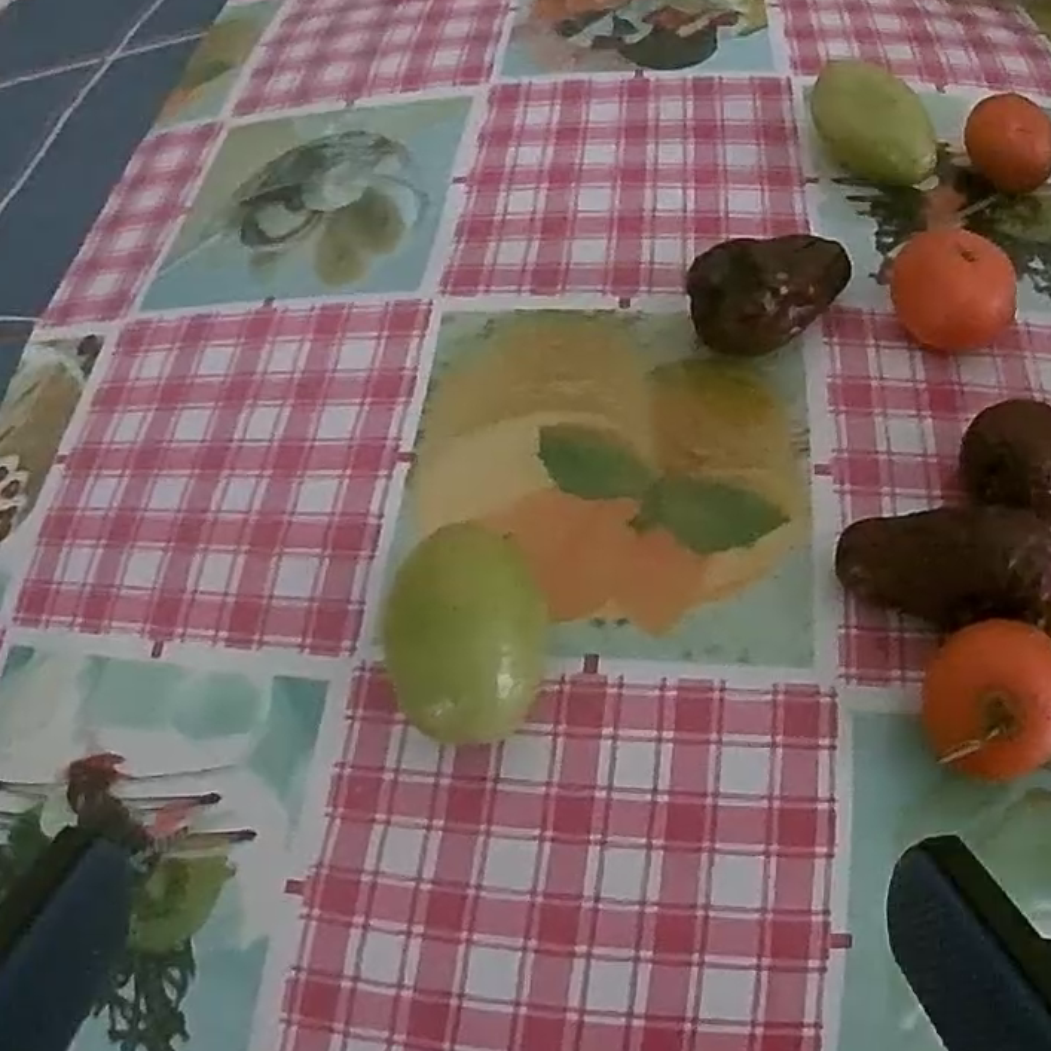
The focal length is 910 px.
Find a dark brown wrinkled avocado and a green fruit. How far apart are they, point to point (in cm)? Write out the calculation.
Dark brown wrinkled avocado: at (1024, 452), depth: about 20.3 cm
Green fruit: at (464, 626), depth: about 20.2 cm
Gap across the image: about 14.7 cm
Depth gap = 20.3 - 20.2 = 0.1 cm
Straight-line distance = sqrt(gap across the image^2 + depth gap^2) = sqrt(14.7^2 + 0.1^2) = 14.7 cm
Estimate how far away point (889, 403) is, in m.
0.25
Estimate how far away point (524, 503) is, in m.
0.25
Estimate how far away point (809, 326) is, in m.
0.26
